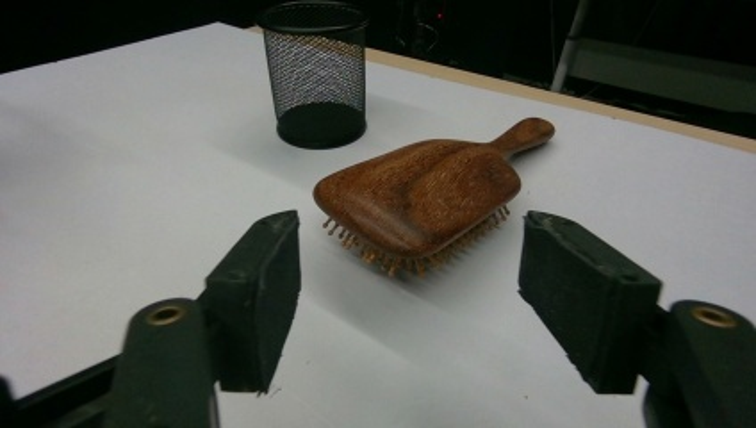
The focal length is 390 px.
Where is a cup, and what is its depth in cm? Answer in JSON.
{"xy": [312, 31], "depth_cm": 27.0}
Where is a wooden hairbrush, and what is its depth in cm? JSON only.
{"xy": [412, 202], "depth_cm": 20.3}
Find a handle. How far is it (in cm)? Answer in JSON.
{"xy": [532, 132], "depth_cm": 31.5}
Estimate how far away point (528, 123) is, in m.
0.326
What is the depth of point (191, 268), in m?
0.229
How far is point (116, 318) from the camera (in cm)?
20.1
